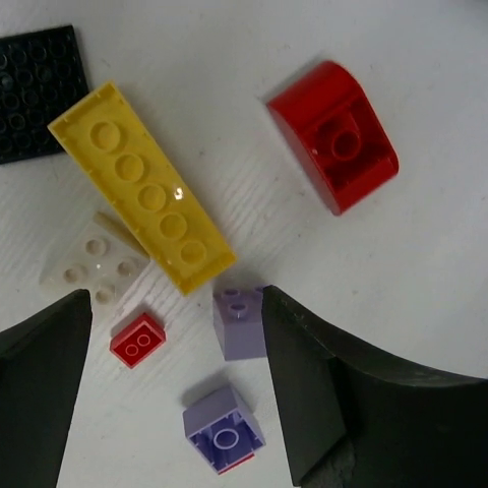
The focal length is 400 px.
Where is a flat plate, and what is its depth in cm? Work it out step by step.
Position in the image: (15, 90)
Edge pixels: (14, 36), (38, 156)
Size in the image = √((38 - 14)² + (156 - 36)²) = 122 px
Actual size ≈ 4.7 cm
Distance = focal length × actual size / size in the image = 400 × 4.7 / 122 = 15.4 cm
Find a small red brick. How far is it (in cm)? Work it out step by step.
Position in the image: (137, 339)
Edge pixels: (118, 356), (160, 321)
Size in the image = √((160 - 118)² + (356 - 321)²) = 55 px
Actual size ≈ 2.7 cm
Distance = focal length × actual size / size in the image = 400 × 2.7 / 55 = 19.6 cm
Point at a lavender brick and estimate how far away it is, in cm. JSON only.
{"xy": [239, 320], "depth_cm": 17.8}
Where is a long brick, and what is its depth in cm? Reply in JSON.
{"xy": [146, 198], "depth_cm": 17.5}
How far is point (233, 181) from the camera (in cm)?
18.8
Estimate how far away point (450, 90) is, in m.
0.186
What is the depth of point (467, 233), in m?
0.210
